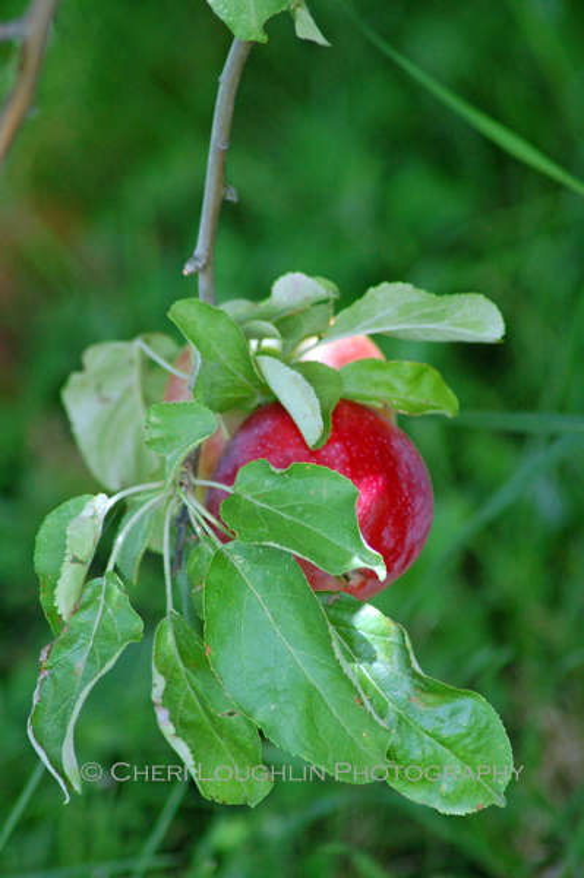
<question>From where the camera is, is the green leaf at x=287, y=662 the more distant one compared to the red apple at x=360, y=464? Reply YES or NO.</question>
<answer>NO.</answer>
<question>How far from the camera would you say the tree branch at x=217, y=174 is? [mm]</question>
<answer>I'd say 379 millimeters.</answer>
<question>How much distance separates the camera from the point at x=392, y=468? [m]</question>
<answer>Maybe 0.409 meters.</answer>
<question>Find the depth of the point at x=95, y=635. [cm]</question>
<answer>About 35.0 centimeters from the camera.</answer>
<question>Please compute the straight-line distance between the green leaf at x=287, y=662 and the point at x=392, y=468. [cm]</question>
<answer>About 9.4 centimeters.</answer>
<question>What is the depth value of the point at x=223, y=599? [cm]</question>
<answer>About 35.1 centimeters from the camera.</answer>
